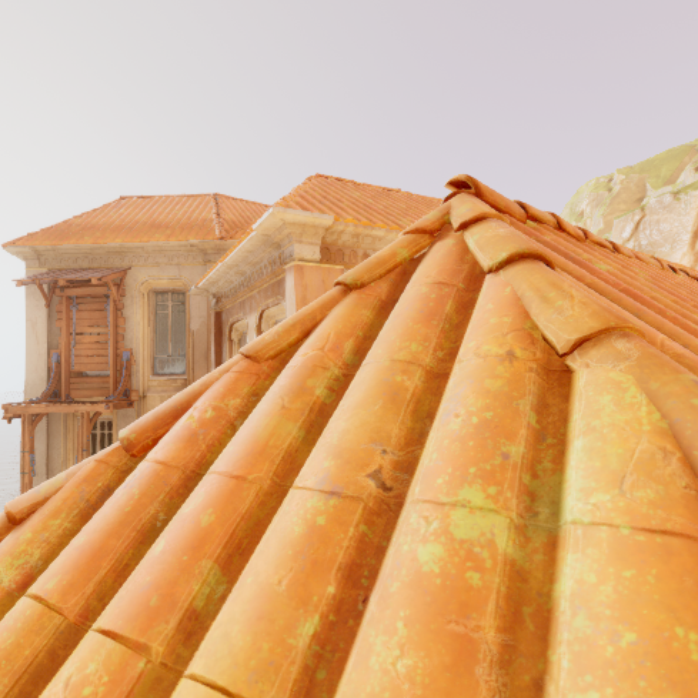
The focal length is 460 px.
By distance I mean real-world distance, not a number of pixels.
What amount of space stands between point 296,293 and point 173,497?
18.6 ft

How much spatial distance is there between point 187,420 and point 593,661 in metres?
1.06

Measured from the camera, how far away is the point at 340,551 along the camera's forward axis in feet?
2.56

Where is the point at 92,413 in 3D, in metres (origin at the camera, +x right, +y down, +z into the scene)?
(-7.72, 1.93, 13.54)

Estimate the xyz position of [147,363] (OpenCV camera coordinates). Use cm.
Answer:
(-608, 44, 1365)

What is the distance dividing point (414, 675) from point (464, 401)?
503 millimetres

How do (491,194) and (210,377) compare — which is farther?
(491,194)

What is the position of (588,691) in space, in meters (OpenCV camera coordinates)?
(0.27, 0.38, 0.51)

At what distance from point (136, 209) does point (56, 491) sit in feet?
53.0

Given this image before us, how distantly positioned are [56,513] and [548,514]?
1.15 meters

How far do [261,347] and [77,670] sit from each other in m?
0.90

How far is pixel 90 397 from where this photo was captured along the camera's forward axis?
13.3 meters

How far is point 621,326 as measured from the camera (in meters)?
0.94

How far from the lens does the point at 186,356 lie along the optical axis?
13644 millimetres

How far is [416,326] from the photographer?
4.09 feet

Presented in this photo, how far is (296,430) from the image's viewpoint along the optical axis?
3.62 ft

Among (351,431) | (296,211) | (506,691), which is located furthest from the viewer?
(296,211)

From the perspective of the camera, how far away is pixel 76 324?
13442 mm

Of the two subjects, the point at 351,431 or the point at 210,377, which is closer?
the point at 351,431

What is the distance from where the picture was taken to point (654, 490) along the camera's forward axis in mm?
656

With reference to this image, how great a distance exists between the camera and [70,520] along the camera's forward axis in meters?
1.14

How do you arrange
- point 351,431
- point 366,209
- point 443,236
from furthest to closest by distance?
point 366,209, point 443,236, point 351,431
